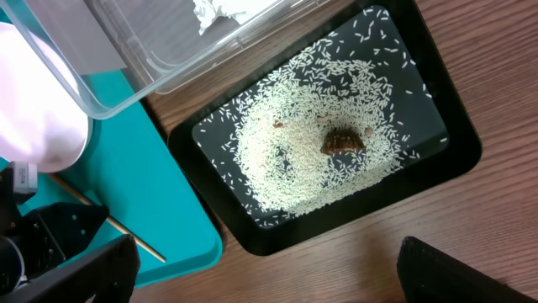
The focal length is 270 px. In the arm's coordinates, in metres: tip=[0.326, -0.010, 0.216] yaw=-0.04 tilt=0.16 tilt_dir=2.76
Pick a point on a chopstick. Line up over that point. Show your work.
Chopstick: pixel (56, 179)
Spot straight below the gripper: (298, 109)
Gap right in the image ≈ -0.340 m
Gap up in the image ≈ -0.117 m
Image right, in the arm's axes = (cos(yaw), sin(yaw)) = (cos(-0.04), sin(-0.04)) = (0.999, -0.040)
Image up, in the arm's axes = (-sin(yaw), cos(yaw)) = (0.040, 0.999)
Move = gap right · image right + gap up · image up = -0.340 · (0.999, -0.040) + (-0.117) · (0.040, 0.999) = (-0.344, -0.103) m
New position = tip + move = (0.326, -0.010) + (-0.344, -0.103) = (-0.018, -0.113) m
Distance to move = √((-0.344)² + (-0.103)²) = 0.359 m
Lined up to begin with (within 0.02 m)? 0.359 ≥ 0.02, so no
